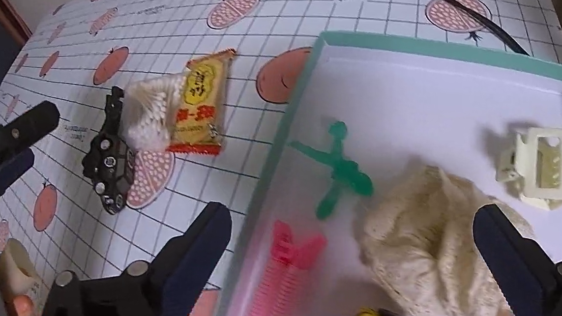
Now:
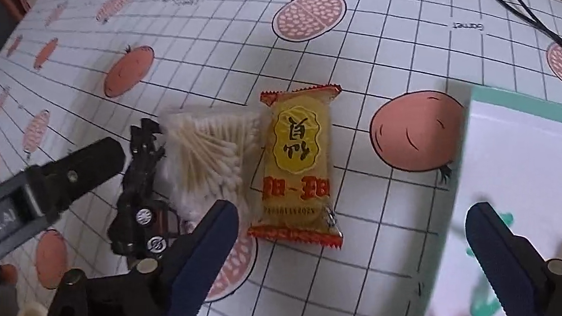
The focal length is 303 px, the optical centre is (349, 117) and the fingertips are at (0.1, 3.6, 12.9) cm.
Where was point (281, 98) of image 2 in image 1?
[196, 61]
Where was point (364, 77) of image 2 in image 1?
[259, 45]
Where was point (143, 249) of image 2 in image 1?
[102, 169]
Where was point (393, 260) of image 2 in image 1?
[257, 166]
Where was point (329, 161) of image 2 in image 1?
[220, 97]
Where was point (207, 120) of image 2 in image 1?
[151, 82]
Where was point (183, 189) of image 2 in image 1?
[130, 125]
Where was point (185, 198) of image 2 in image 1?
[130, 130]
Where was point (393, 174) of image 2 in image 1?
[267, 106]
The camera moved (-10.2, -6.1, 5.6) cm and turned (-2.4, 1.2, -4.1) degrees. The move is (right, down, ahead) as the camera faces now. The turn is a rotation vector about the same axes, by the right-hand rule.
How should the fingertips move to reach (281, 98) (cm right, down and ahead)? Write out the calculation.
In image 1: (196, 61)
Lens distortion: too large to triangulate
Depth by eye ≈ 19.6 cm
Right of the camera = (x - centre x) * depth / focal length = (281 - 349) * 19.6 / 303 = -4.4 cm
Down from the camera = (y - centre y) * depth / focal length = (98 - 117) * 19.6 / 303 = -1.2 cm
From the fingertips = (right, down, depth) - fingertips = (-4.4, -1.2, 19.6) - (0.1, 3.6, 12.9) = (-4.5, -4.8, 6.7) cm
Would the fingertips close on that exact spot? no
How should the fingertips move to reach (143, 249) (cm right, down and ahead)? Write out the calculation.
In image 1: (102, 169)
Lens distortion: too large to triangulate
Depth by eye ≈ 14.5 cm
Right of the camera ≈ -13.0 cm
Down from the camera ≈ 8.4 cm
From the fingertips = (right, down, depth) - fingertips = (-13.0, 8.4, 14.5) - (0.1, 3.6, 12.9) = (-13.1, 4.8, 1.6) cm
Would the fingertips close on that exact spot? no
